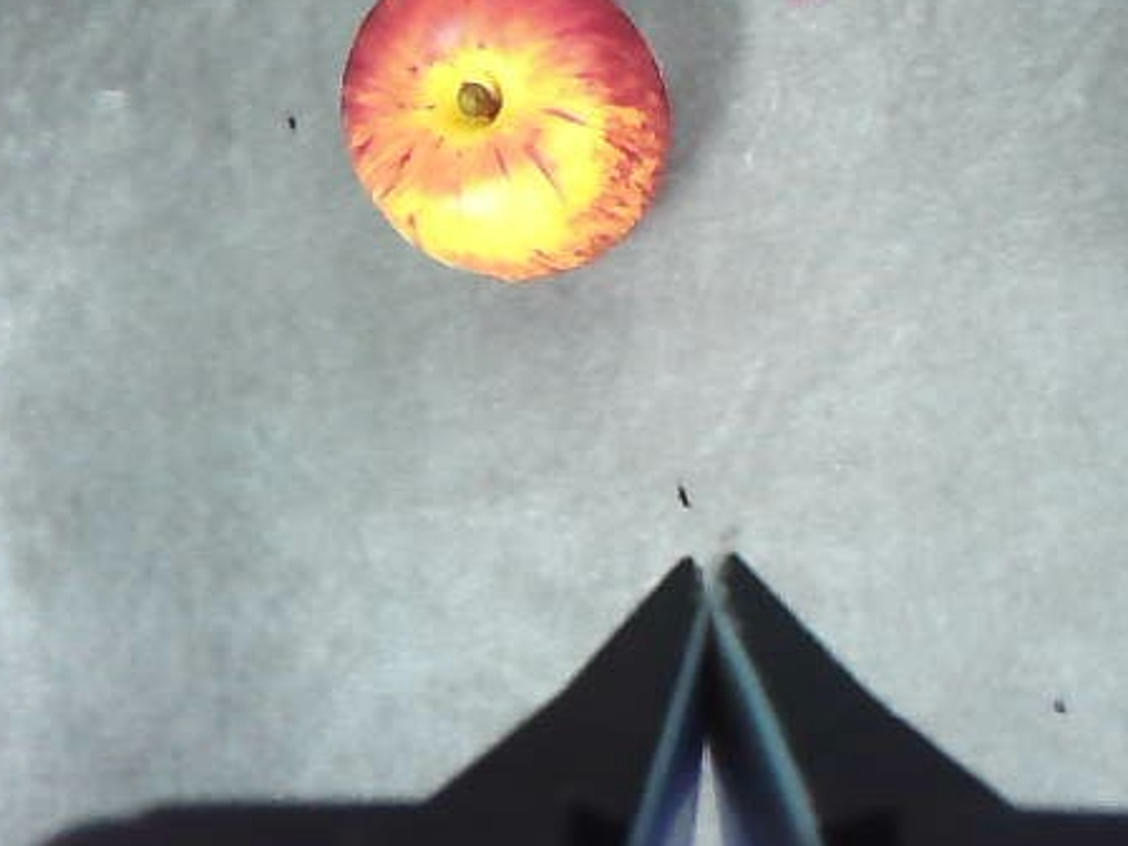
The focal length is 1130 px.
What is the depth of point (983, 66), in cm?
27.3
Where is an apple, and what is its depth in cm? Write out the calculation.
Location: (507, 117)
Edges: (393, 227), (615, 4)
Size in pixels = sqrt((615 - 393)**2 + (227 - 4)**2) = 315 px
Physical size ~ 7.2 cm
Depth = focal length * physical size / size in pixels = 1130 * 7.2 / 315 = 25.8 cm
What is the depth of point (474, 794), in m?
0.079
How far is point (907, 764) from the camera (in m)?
0.085
